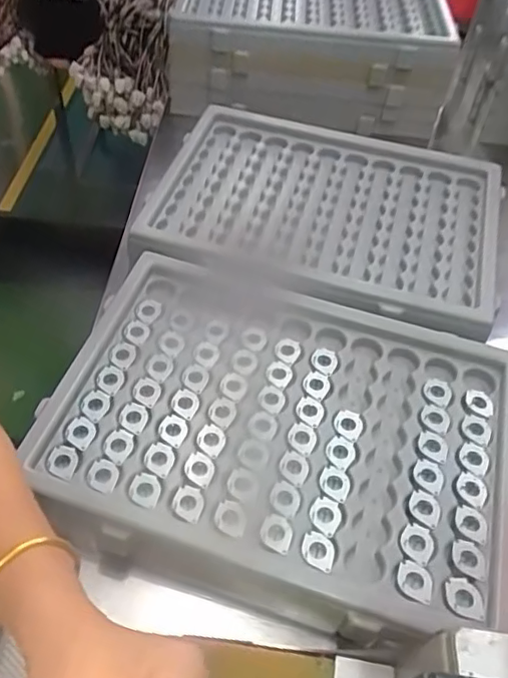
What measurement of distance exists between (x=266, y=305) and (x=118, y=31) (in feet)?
3.862

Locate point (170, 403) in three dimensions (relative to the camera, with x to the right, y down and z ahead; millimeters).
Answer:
(-74, 57, 498)

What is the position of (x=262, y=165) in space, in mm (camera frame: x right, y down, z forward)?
(9, -220, 749)

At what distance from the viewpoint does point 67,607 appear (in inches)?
10.10

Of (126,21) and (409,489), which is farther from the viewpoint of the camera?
(126,21)

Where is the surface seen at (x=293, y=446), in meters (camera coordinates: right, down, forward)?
(0.033, 0.092, 0.486)

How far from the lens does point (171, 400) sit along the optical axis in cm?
50.0

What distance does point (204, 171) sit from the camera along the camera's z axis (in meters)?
0.735

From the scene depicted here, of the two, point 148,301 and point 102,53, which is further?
point 102,53

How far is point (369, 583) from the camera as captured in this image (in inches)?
16.34

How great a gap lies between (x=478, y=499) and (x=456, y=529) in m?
0.036

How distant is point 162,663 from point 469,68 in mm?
1175

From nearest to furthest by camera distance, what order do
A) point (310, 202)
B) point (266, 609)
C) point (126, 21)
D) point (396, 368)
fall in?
point (266, 609) < point (396, 368) < point (310, 202) < point (126, 21)

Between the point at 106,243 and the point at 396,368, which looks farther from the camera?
the point at 106,243

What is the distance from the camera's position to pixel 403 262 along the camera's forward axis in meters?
0.656

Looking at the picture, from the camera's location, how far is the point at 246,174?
0.741 meters

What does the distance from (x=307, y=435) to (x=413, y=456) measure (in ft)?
0.304

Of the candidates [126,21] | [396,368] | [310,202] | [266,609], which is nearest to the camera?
[266,609]

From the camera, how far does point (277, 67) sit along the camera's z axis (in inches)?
33.07

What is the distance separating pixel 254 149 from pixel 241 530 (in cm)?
52.5

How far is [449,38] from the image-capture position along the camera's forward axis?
86.3cm

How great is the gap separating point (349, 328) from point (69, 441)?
0.289m

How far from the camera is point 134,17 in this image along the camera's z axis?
1464 mm
